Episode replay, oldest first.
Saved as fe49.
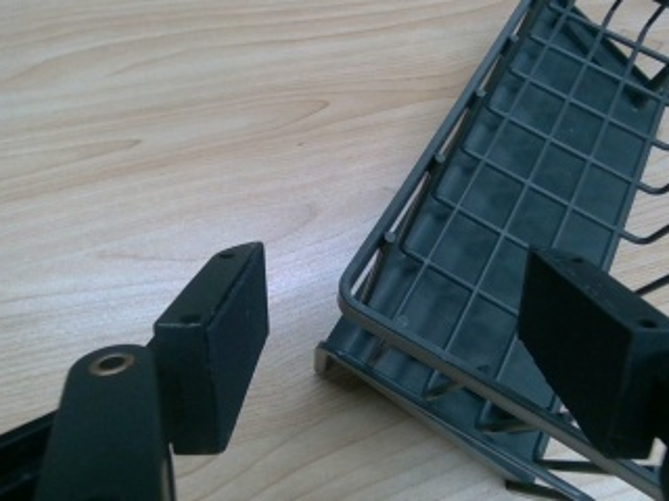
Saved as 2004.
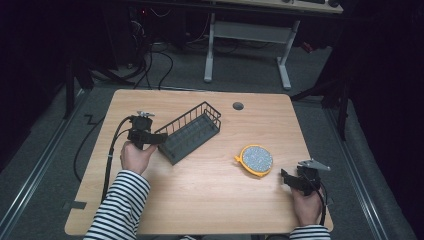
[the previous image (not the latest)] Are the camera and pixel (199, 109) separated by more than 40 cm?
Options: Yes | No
No
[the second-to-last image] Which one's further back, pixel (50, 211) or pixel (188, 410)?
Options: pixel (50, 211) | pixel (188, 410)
pixel (50, 211)
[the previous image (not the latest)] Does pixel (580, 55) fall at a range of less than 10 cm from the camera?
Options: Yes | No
No
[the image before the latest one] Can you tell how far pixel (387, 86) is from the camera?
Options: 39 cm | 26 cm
26 cm
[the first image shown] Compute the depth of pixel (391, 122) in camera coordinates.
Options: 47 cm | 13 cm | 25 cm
25 cm
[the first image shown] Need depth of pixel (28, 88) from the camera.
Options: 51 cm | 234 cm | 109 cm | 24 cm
24 cm
